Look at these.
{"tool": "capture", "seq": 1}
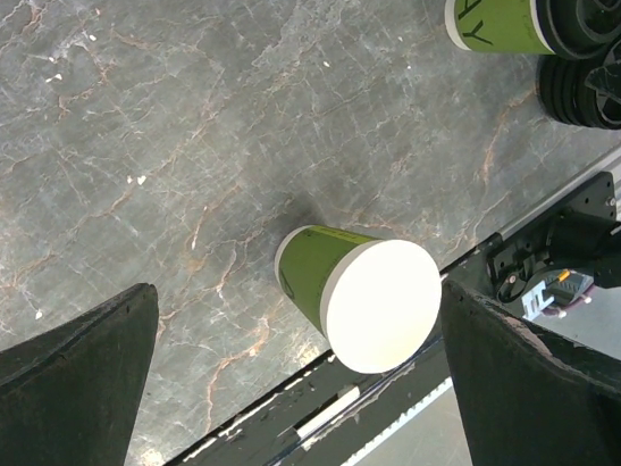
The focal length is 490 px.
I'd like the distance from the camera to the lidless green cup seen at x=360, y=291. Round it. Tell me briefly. About 30 cm from the camera.
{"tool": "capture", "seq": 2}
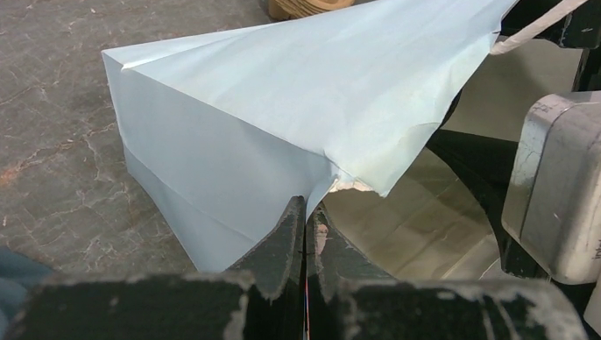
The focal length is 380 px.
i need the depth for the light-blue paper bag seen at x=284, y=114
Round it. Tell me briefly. I'd say 16 cm.
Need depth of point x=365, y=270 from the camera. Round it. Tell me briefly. Close to 8 cm.
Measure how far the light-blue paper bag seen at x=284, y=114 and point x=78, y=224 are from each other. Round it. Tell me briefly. Looks like 23 cm.
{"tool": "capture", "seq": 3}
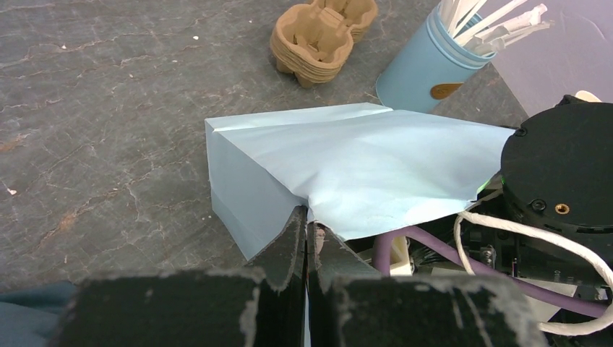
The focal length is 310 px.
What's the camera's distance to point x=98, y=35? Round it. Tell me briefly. That's 40 cm.
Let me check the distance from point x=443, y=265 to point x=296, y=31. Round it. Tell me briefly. roughly 39 cm
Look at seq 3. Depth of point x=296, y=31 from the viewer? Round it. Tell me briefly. Close to 46 cm.
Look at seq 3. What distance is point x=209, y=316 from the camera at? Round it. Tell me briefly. Somewhere near 3 cm.
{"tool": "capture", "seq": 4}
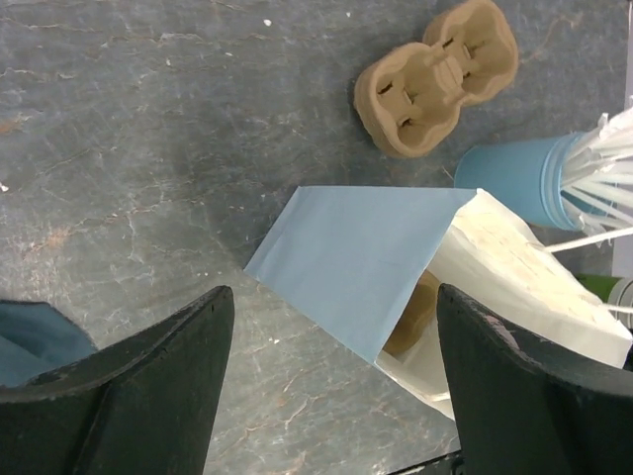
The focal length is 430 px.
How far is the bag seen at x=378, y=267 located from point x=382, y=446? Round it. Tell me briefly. They're about 40 cm apart.
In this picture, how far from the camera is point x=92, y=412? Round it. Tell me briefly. 6 cm from the camera.
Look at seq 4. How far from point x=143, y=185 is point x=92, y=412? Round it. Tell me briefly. It's about 38 cm.
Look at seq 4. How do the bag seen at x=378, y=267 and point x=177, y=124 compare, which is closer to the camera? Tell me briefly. The bag seen at x=378, y=267 sits closer.
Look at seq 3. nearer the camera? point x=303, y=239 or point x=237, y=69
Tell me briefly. It looks like point x=303, y=239 is nearer.
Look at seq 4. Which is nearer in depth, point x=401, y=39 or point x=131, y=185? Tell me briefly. That would be point x=131, y=185.
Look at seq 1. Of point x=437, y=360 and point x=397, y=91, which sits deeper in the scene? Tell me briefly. Point x=437, y=360 is further.
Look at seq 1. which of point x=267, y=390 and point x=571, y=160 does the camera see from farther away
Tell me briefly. Looks like point x=571, y=160.
